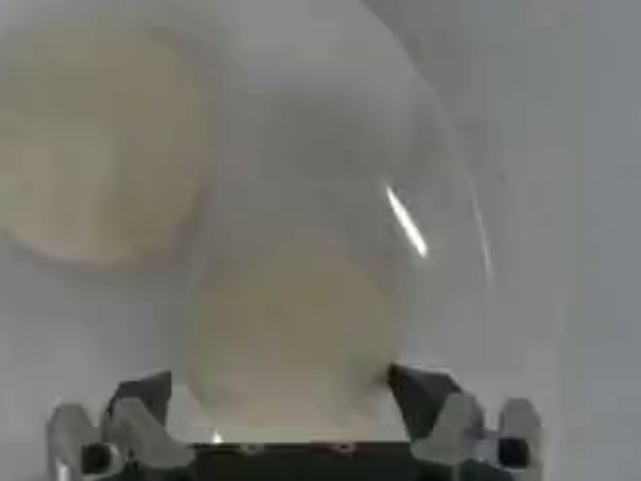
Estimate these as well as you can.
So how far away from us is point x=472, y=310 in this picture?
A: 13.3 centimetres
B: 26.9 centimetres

B

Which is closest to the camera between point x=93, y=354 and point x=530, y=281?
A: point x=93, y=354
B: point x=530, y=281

A

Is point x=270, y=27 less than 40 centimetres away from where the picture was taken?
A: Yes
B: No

A

